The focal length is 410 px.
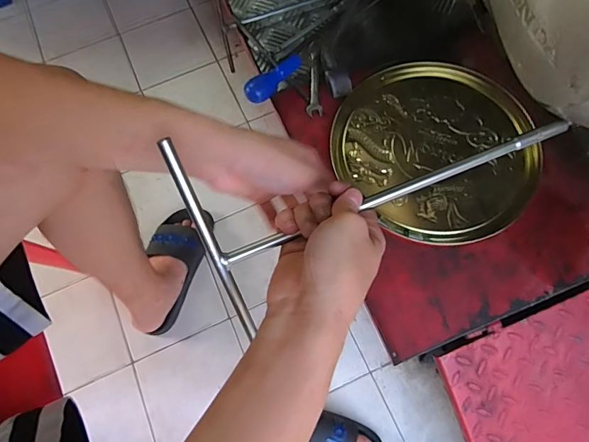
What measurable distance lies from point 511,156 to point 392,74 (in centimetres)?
19.6

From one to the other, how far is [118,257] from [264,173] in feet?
1.129

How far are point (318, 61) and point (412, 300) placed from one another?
36.0 centimetres

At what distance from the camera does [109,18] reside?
1121 mm

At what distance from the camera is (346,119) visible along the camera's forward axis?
0.571m

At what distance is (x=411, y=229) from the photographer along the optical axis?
508 millimetres

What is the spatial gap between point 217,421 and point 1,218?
28.7 cm

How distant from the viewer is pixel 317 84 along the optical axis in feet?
1.937

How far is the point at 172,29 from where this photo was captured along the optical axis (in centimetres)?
109.6

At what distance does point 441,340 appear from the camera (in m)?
0.463

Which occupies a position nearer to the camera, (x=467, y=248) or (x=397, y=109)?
(x=467, y=248)

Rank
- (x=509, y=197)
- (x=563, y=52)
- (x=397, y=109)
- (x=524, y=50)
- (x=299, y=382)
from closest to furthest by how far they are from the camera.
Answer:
(x=299, y=382)
(x=563, y=52)
(x=524, y=50)
(x=509, y=197)
(x=397, y=109)

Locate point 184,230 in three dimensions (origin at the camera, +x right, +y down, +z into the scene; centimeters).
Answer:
(-21.9, 1.9, 82.4)

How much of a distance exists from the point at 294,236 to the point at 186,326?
56.0 centimetres

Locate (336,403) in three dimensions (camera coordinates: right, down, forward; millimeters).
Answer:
(74, 325, 737)

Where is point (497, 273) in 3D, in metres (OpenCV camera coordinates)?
(0.241, 0.062, 0.492)

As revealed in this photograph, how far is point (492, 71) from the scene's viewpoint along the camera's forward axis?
1.951 feet

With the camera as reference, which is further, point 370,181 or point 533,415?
point 533,415

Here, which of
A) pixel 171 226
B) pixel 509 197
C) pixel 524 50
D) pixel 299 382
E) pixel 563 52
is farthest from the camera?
pixel 171 226

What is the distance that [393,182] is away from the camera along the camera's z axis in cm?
53.3

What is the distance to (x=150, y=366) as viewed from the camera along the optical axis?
0.783 metres

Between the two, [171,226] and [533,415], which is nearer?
[533,415]

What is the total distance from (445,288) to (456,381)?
0.209m
